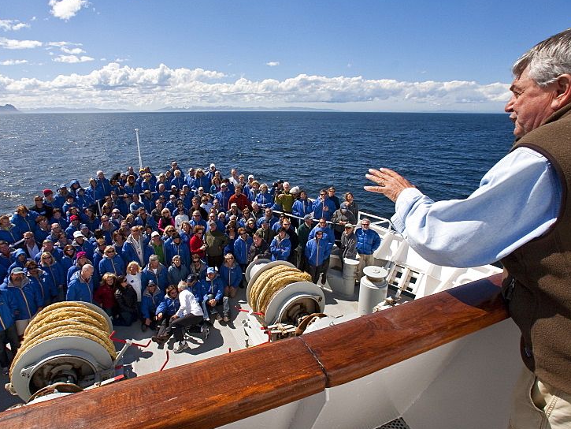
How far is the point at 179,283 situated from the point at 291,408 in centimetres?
575

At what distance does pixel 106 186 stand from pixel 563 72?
14.0 m

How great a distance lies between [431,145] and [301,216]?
64.6m

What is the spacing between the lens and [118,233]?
811 centimetres

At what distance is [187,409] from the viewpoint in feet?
3.19

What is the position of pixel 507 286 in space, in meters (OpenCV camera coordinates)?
(0.91, 0.30, 1.60)

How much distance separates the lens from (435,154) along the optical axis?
55465mm

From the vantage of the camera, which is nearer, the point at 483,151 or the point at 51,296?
the point at 51,296

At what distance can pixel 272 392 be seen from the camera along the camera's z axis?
1075 mm

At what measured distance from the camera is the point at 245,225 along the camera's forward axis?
30.9 feet

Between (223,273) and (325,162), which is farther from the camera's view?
(325,162)

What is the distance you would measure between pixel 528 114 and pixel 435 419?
60.1 inches

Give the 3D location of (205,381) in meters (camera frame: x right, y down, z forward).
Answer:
(-0.24, 0.49, 1.05)

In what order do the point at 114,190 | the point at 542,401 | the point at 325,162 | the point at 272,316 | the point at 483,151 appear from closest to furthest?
the point at 542,401
the point at 272,316
the point at 114,190
the point at 325,162
the point at 483,151

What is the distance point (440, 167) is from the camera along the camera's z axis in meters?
43.7

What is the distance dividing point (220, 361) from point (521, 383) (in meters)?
1.17

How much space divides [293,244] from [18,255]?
20.1ft

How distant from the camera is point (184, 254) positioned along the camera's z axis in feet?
27.2

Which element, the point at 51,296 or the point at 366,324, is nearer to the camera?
the point at 366,324

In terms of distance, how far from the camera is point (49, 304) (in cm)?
712

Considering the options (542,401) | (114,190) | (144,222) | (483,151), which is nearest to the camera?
(542,401)

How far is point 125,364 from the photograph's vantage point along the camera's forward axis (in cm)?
569

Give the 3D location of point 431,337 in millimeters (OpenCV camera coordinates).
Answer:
(531, 451, 1389)
